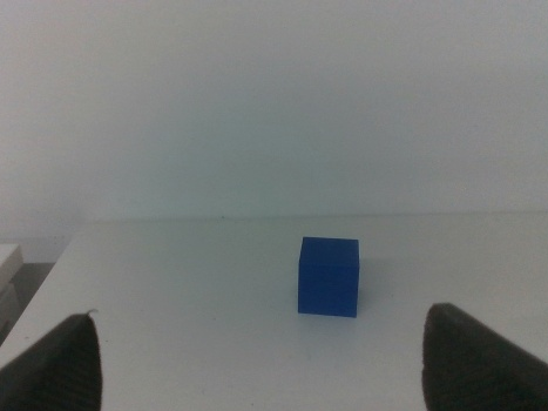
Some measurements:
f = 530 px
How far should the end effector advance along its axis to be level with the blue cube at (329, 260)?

30.3 centimeters along the approach axis.

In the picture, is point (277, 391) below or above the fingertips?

In the picture, point (277, 391) is below the fingertips.

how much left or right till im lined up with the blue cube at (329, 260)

Roughly 6.8 centimeters right.

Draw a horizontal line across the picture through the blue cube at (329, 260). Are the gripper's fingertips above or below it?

The gripper's fingertips appear below the blue cube at (329, 260) in the picture.

